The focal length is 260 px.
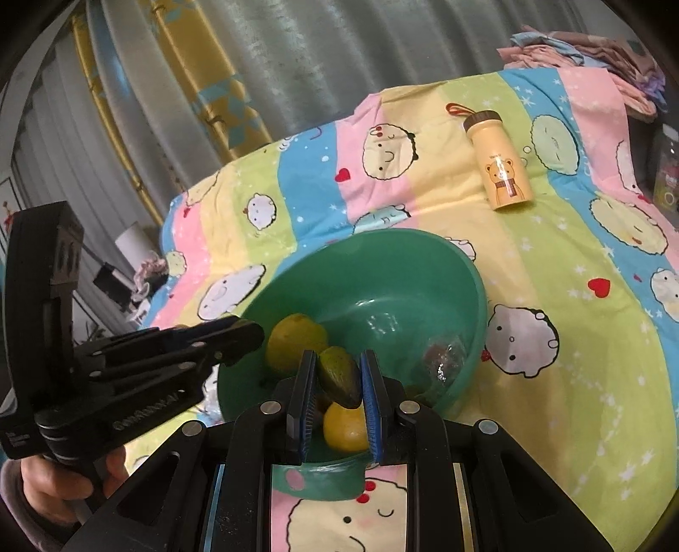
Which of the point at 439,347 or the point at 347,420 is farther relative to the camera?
the point at 439,347

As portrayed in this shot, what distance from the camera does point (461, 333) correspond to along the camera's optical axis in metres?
0.188

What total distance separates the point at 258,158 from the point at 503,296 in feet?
1.686

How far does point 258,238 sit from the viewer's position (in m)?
0.535

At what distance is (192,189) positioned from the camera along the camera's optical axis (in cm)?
60.7

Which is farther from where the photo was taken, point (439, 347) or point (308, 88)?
point (308, 88)

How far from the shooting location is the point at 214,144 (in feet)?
2.782

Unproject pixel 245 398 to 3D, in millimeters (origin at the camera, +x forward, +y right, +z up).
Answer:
(189, -74, -87)

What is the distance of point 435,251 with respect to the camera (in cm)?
19.3

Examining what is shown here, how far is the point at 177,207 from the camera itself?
615 mm

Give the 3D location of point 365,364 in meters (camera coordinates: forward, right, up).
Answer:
(0.108, 0.012, -0.031)

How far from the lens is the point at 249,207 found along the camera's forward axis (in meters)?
0.509

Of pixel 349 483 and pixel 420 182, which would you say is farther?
pixel 420 182

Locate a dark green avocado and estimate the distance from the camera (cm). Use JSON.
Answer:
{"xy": [339, 373], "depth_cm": 10.7}

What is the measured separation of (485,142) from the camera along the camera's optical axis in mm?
274

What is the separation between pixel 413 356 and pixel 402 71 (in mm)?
878

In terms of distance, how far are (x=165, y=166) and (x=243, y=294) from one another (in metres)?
0.913

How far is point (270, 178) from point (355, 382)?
0.466 meters
